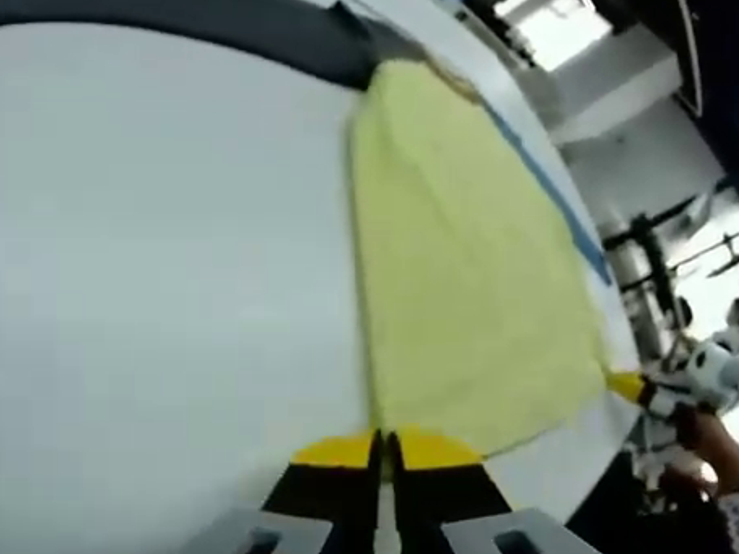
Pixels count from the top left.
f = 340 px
Which lies at the greater depth: the surface at column 200, row 172 or the garment at column 465, row 277? Format: JSON

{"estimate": "garment at column 465, row 277"}

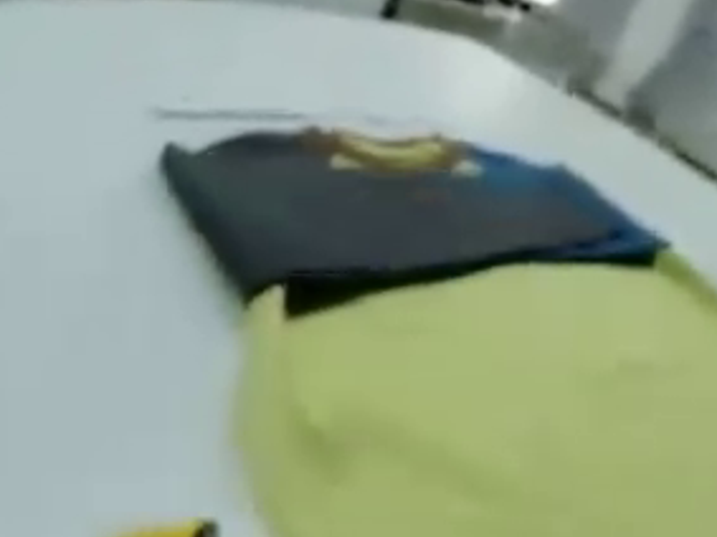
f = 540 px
Which lies at the greater depth: the surface at column 150, row 252 or the surface at column 26, row 158? Format: JSON

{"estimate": "surface at column 26, row 158"}

